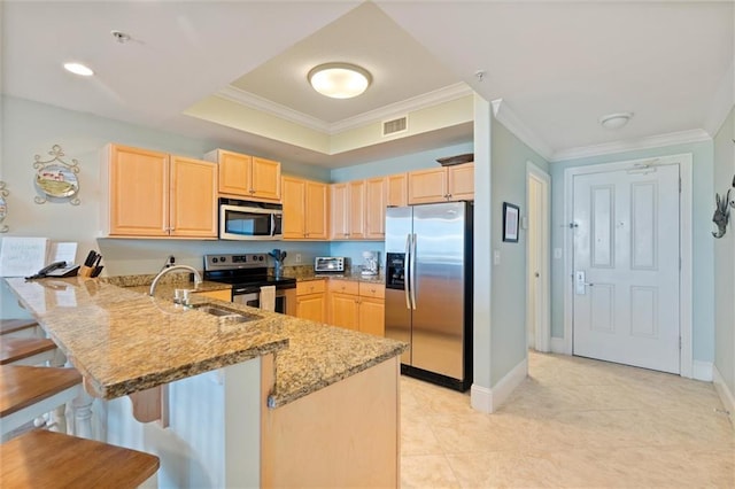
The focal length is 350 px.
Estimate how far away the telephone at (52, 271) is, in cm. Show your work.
Edges: (25, 277), (77, 273)
Physical size across the view ~ 38.1 cm
Size in the image = sqrt((77 - 25)**2 + (277 - 273)**2) = 52 px
Depth = focal length * physical size / size in the image = 350 * 38.1 / 52 = 256.4 cm
